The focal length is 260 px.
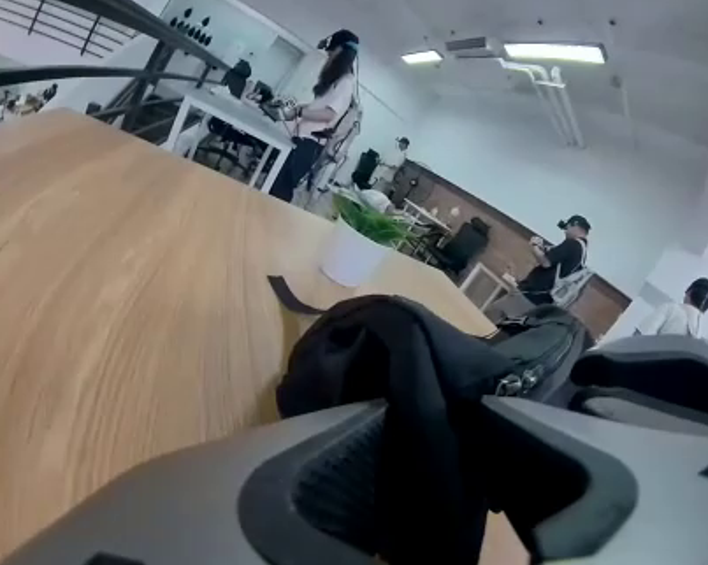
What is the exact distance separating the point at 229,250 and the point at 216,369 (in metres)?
0.198

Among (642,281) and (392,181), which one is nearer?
(642,281)

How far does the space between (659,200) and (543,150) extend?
171.7cm

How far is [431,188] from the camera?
445.8cm

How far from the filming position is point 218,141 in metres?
3.038

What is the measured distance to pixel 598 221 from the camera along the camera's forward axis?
6.929 feet

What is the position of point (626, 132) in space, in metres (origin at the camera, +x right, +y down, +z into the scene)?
(3.033, -1.813, 1.748)

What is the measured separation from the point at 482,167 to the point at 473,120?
3.742ft

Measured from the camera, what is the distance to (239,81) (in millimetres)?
2534

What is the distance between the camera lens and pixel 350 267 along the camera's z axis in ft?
1.428

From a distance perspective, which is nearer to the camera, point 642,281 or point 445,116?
point 642,281

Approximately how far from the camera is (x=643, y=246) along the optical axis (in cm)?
166.1

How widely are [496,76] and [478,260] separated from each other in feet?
9.416

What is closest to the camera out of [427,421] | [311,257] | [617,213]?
[427,421]

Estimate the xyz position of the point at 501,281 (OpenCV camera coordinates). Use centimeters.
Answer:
(147.6, -0.1, 239.0)

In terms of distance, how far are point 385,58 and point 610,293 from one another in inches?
229.72

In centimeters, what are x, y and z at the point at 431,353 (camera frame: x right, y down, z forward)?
(3.0, 2.9, 10.0)

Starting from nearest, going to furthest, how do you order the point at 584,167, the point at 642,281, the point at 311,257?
the point at 311,257 < the point at 642,281 < the point at 584,167

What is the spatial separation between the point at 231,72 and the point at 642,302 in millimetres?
4770

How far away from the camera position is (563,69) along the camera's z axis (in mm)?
1888

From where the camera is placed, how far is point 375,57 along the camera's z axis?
4441 millimetres

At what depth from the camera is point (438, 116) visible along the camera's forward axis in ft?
15.348

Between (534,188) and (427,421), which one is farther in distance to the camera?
(534,188)
